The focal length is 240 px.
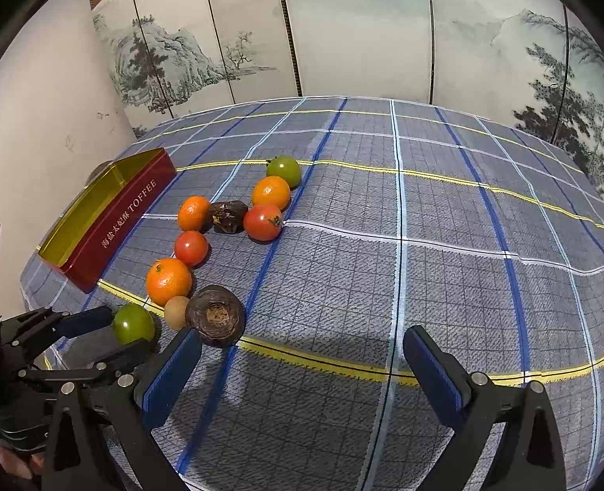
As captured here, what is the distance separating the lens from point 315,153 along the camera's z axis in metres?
0.304

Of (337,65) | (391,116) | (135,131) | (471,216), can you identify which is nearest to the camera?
(471,216)

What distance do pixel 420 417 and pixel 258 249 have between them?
0.577ft

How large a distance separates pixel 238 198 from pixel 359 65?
2.495ft

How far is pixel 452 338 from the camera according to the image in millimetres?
128

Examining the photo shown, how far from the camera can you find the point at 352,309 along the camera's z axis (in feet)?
0.513

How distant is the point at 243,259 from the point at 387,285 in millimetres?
117

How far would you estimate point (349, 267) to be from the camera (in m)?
0.180

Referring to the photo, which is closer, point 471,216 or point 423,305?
point 423,305

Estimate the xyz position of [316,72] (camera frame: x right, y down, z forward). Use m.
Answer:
(0.053, -0.644, 0.728)

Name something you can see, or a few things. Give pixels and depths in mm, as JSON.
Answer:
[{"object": "dark fruit", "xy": [216, 316], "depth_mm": 142}]

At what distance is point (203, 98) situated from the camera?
3.654 feet

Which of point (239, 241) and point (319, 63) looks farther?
point (319, 63)

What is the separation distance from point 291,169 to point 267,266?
0.107m

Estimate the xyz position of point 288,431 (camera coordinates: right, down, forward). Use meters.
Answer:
(-0.008, 0.106, 0.108)

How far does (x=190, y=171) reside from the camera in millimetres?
332

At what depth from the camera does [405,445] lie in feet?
0.299

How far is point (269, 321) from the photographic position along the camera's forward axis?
0.513 ft
